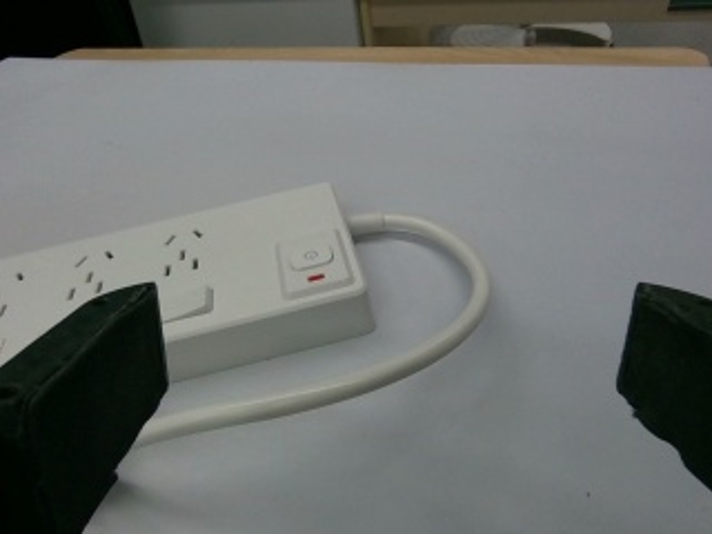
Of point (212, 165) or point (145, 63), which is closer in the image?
point (212, 165)

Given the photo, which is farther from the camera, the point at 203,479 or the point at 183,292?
the point at 183,292

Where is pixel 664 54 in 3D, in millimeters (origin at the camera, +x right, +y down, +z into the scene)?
(265, -183, 419)

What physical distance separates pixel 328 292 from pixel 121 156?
0.861 ft

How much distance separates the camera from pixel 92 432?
6.9cm

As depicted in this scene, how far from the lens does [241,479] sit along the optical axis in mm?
164

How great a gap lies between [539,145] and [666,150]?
6.8cm

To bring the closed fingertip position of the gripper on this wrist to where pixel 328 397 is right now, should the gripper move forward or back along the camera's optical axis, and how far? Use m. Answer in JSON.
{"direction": "forward", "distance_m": 0.047}

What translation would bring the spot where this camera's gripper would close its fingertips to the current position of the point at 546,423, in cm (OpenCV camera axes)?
(5.8, 4.7, 5.3)

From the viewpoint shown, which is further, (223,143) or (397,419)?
(223,143)

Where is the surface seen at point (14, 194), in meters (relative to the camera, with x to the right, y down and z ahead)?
(-0.249, -0.053, 0.345)

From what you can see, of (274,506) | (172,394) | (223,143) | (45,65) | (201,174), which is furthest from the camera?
(45,65)

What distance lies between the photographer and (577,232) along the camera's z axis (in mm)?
235

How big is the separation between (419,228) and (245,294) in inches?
3.64

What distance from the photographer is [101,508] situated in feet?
0.532

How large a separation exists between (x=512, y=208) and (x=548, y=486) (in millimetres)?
146

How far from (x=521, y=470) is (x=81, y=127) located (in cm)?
44.4

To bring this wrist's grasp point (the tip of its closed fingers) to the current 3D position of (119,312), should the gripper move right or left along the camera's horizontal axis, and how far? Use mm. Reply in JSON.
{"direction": "left", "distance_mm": 45}

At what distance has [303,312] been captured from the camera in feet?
0.629

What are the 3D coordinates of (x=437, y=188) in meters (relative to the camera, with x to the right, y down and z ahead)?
(0.046, -0.045, 0.278)

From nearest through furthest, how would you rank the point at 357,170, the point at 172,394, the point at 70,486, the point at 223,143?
the point at 70,486 < the point at 172,394 < the point at 357,170 < the point at 223,143

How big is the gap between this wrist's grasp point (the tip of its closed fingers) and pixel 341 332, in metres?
0.093

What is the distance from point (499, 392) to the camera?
0.579ft

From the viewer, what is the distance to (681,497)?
5.64 inches

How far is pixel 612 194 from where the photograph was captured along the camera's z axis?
252 millimetres

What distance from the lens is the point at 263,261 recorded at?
21.3 centimetres

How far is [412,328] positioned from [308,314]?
0.045 metres
